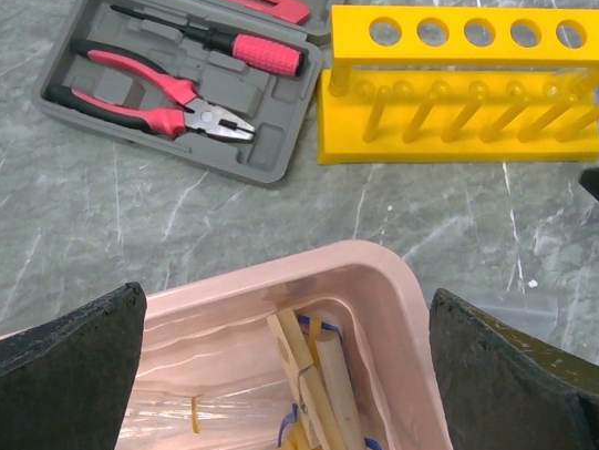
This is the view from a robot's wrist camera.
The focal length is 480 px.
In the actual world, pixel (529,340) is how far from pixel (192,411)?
28.3cm
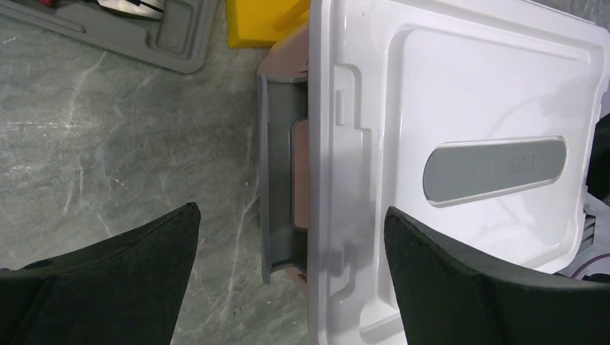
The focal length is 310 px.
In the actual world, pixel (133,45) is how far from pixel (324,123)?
15.6cm
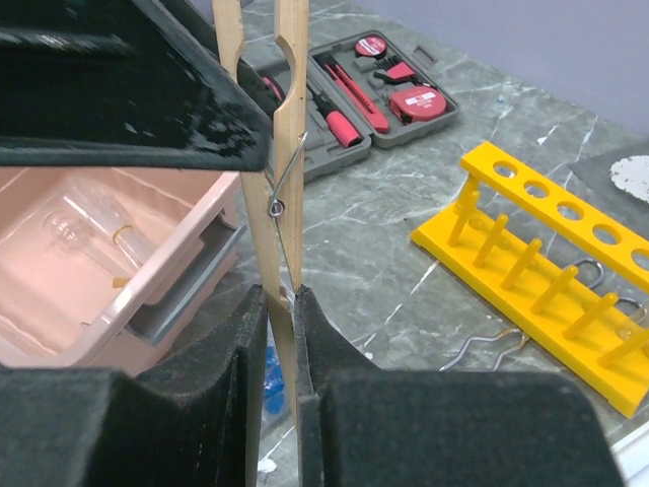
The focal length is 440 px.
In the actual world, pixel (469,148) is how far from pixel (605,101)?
19.1cm
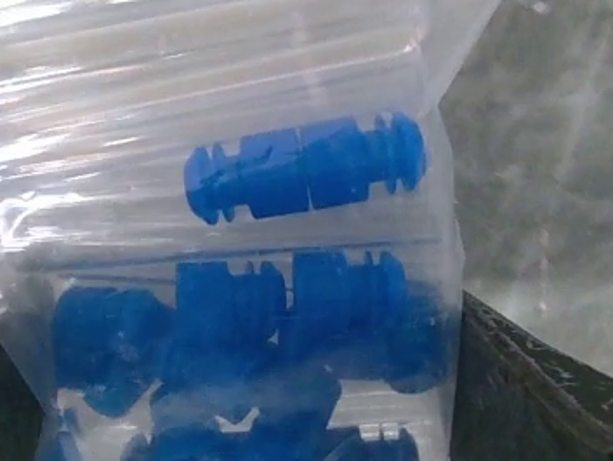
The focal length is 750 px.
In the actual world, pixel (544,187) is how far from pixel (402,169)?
4.4cm
